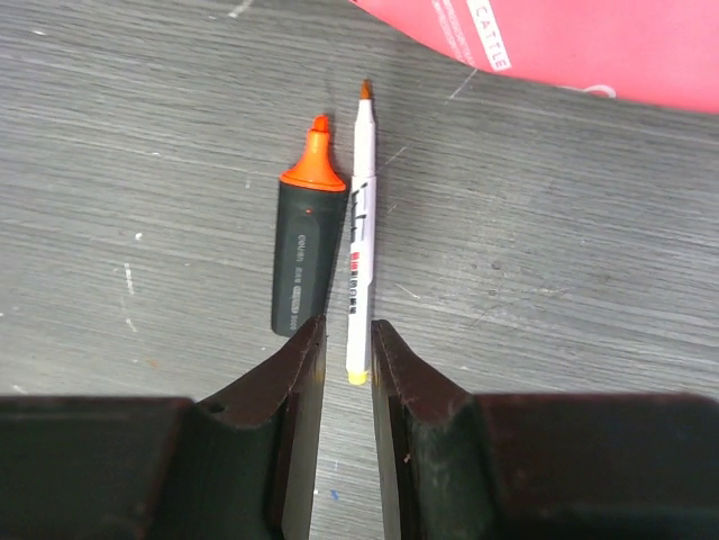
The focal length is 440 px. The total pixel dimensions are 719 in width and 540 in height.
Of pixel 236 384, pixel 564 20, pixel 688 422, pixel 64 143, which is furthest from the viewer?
pixel 64 143

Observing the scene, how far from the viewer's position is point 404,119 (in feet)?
0.575

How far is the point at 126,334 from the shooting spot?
23.3cm

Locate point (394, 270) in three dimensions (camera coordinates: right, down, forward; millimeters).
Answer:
(19, -2, 200)

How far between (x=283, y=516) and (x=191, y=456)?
39 mm

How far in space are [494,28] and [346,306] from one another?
128 mm

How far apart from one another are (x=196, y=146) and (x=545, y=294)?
166 mm

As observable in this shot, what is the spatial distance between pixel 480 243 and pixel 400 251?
3.4cm

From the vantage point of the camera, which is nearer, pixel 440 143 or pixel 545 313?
pixel 440 143

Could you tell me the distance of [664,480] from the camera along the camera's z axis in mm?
30

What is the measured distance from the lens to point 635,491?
30 millimetres

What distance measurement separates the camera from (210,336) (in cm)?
22.7

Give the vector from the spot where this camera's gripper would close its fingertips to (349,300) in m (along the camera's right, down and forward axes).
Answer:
(0.001, -0.006, 0.050)

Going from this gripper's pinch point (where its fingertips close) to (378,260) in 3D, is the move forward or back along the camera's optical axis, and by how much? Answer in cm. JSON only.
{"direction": "forward", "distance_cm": 5.0}

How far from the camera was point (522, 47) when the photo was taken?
0.131m

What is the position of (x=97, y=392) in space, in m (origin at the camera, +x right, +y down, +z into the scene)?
(-0.147, 0.067, 0.251)

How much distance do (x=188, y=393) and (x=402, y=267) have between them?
0.457 feet

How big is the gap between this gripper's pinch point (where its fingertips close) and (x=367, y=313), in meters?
0.052

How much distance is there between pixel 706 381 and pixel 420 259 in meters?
0.144

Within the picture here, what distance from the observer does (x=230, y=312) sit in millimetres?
220

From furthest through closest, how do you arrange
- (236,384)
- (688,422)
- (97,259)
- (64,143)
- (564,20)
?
1. (97,259)
2. (64,143)
3. (564,20)
4. (236,384)
5. (688,422)

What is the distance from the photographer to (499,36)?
0.426ft

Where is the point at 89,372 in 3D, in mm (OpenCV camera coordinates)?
(-149, 55, 246)

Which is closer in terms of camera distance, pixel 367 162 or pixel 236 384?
pixel 236 384

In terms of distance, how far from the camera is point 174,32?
0.571 ft

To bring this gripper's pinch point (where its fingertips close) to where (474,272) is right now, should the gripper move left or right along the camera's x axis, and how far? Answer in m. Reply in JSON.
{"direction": "right", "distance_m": 0.056}
